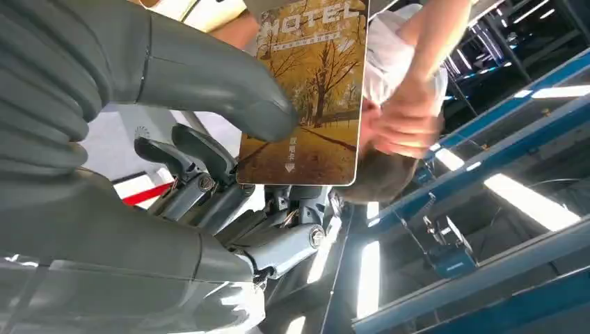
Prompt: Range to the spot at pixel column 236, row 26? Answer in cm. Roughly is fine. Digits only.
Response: 67

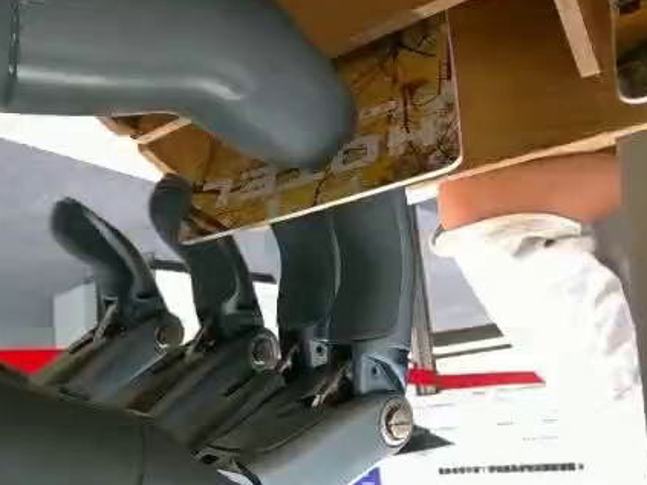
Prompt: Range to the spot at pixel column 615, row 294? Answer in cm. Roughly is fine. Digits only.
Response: 52

